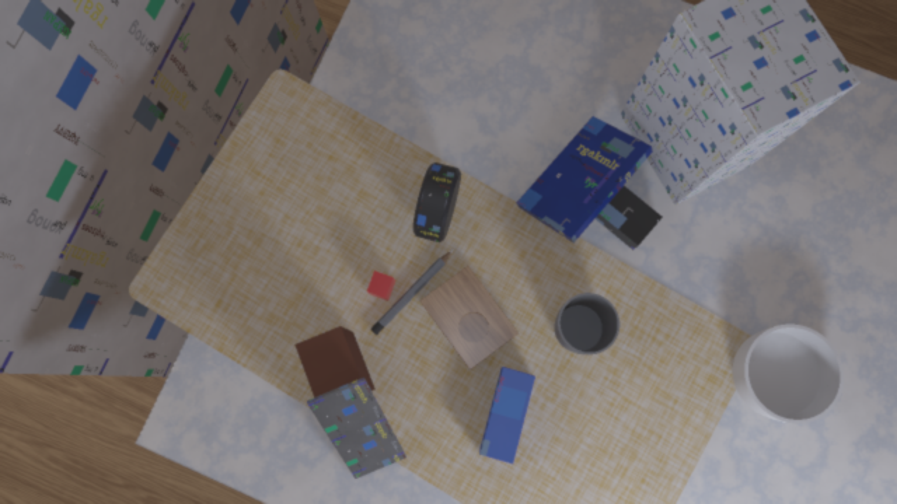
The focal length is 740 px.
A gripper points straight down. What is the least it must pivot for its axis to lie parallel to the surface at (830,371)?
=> 3°
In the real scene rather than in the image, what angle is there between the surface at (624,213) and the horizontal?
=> 0°
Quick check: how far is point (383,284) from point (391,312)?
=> 1.4 inches
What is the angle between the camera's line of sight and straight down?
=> 10°
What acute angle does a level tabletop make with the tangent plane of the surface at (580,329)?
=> 0°
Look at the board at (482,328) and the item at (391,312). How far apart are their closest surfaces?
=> 0.3 inches
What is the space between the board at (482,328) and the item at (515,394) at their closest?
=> 0.7 inches
